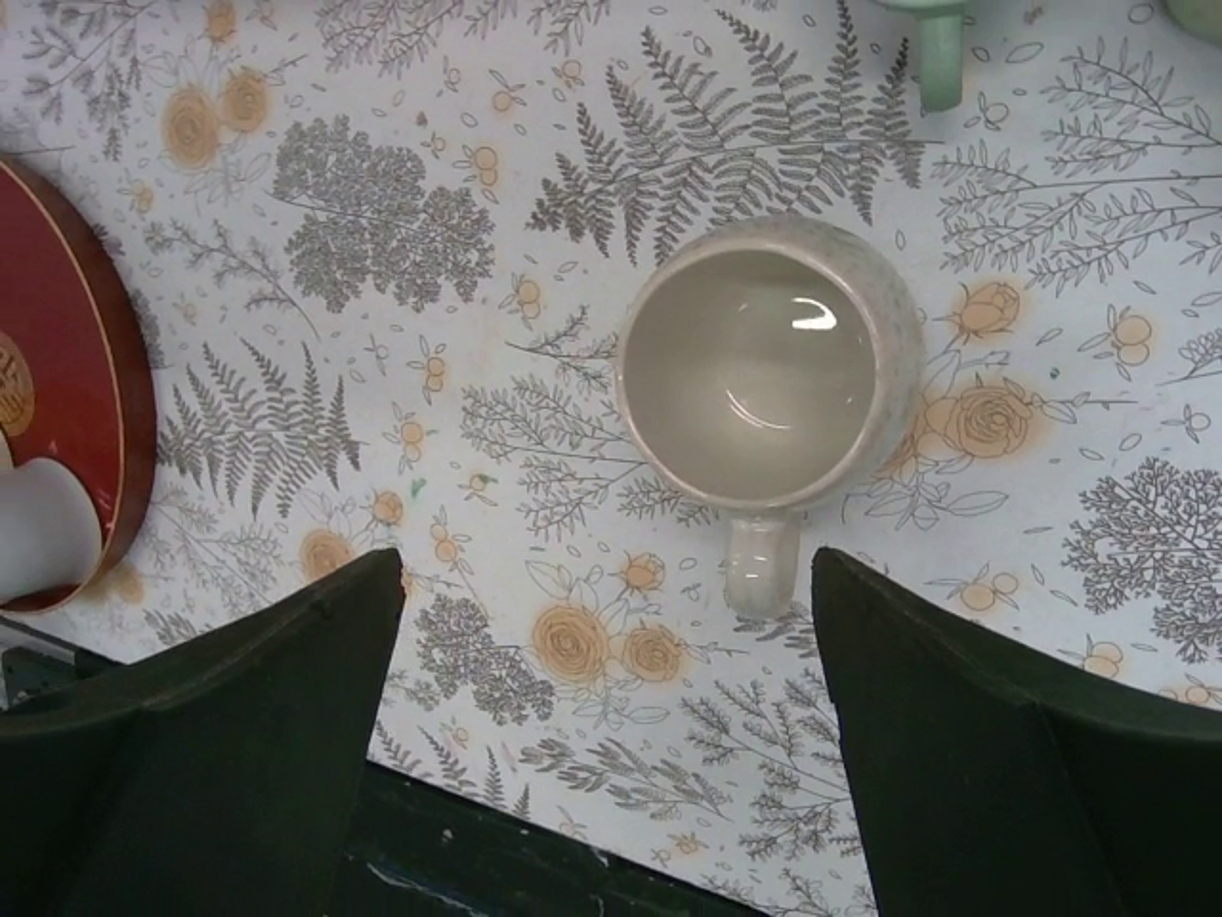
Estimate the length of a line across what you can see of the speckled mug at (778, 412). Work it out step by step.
Physical size: about 8.3 cm
Opposite edges: (631, 312), (867, 473)
Size in the image = sqrt((867 - 631)^2 + (473 - 312)^2) = 286 px
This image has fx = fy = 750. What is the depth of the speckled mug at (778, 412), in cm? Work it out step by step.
Depth = focal length * physical size / size in the image = 750 * 8.3 / 286 = 21.8 cm
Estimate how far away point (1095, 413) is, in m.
0.255
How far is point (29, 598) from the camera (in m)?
0.485
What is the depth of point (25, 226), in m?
0.441
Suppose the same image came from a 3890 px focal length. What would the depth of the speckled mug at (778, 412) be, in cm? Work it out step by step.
Depth = focal length * physical size / size in the image = 3890 * 8.3 / 286 = 112.9 cm
